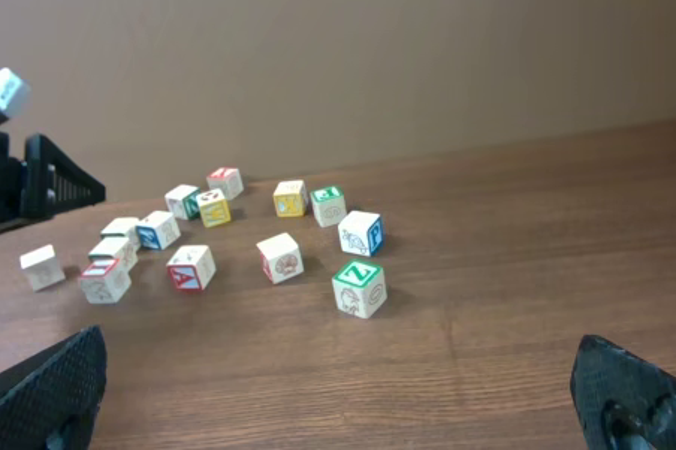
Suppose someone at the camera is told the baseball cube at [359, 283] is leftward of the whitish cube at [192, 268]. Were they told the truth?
No.
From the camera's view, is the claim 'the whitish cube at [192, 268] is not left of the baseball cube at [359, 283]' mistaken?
Yes.
